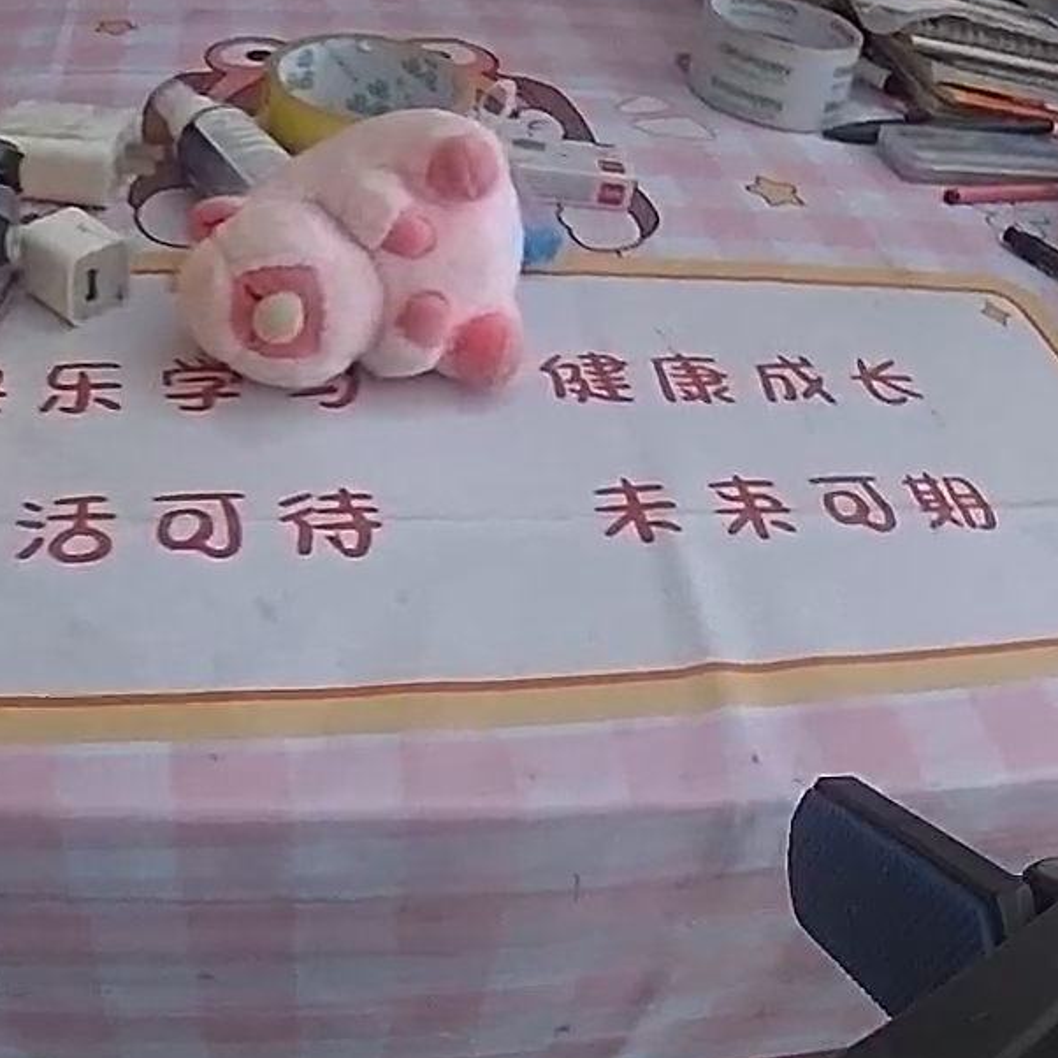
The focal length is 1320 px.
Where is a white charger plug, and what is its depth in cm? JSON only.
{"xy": [79, 264], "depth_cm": 40.6}
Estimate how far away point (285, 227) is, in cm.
37.0
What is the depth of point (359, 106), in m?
0.54
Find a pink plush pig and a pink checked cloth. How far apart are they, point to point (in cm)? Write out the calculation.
Pink plush pig: pixel (361, 269), depth ≈ 37.5 cm
Pink checked cloth: pixel (413, 717), depth ≈ 31.1 cm
Offset across the image ≈ 11.8 cm
Depth offset = 37.5 - 31.1 = 6.4 cm
Straight-line distance = √(offset across the image² + depth offset²) = √(11.8² + 6.4²) = 13.4 cm
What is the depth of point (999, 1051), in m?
0.06
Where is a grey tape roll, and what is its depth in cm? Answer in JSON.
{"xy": [782, 58], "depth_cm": 57.3}
